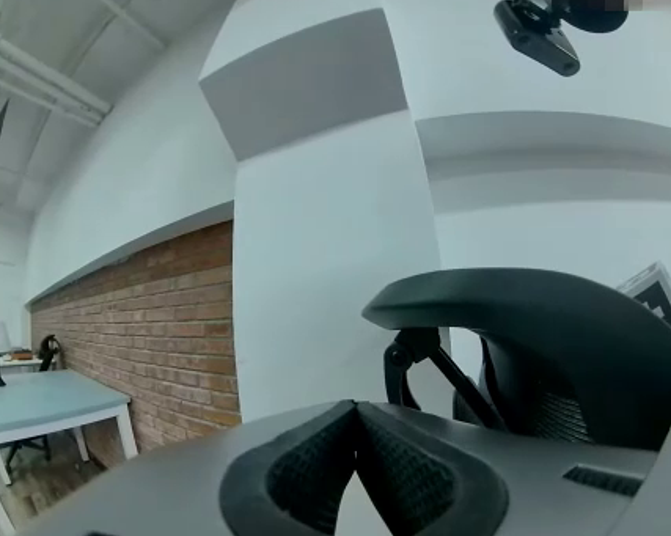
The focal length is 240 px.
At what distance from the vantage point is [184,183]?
68.1 cm

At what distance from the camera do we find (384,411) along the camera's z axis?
0.089m

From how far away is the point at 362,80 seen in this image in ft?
1.266

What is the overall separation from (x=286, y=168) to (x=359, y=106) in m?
0.193

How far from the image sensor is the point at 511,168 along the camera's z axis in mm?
490

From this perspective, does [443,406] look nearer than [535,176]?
Yes

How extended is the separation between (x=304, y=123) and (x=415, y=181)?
26.7 cm

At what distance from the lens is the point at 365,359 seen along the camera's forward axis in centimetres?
35.4

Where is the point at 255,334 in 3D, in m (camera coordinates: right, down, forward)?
(-0.156, 0.126, 0.433)

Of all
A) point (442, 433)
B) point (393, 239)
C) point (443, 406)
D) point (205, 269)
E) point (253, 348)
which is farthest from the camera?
point (205, 269)

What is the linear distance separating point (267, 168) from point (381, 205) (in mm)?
270

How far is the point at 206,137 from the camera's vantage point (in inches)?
26.97

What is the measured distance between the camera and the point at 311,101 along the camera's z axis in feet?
1.394

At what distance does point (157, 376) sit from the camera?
79.0 cm

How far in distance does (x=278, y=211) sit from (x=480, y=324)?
1.424 feet

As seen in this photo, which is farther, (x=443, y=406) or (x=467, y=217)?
(x=467, y=217)

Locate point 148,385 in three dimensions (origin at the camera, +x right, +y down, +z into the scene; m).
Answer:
(-0.825, 0.498, 0.808)

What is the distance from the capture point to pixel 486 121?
0.410 meters

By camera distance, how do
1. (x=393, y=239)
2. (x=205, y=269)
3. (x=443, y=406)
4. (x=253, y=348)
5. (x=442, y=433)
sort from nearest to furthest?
1. (x=442, y=433)
2. (x=443, y=406)
3. (x=393, y=239)
4. (x=253, y=348)
5. (x=205, y=269)

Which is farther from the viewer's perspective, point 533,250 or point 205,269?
point 205,269

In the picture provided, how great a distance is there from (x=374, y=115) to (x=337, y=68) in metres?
0.116

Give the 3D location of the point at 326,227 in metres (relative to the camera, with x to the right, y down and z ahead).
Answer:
(-0.017, -0.073, 0.420)

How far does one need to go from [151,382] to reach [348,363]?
0.980 meters
